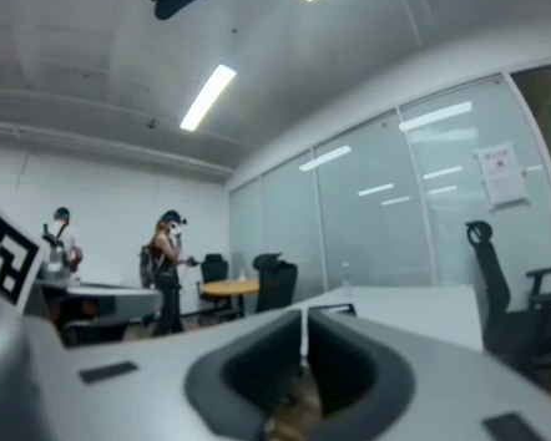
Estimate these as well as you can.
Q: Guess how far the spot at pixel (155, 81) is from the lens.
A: 2.10m.
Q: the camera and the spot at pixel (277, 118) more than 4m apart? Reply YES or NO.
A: NO.
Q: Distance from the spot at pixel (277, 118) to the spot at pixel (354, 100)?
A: 1.41m.
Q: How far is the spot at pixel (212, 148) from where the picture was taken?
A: 3.87m.
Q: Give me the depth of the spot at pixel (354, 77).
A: 1.80m.
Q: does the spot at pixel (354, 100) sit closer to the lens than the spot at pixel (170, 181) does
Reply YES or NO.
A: YES.
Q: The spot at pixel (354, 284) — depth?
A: 1.68m.
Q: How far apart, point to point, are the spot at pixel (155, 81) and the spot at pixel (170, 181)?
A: 1.81m.
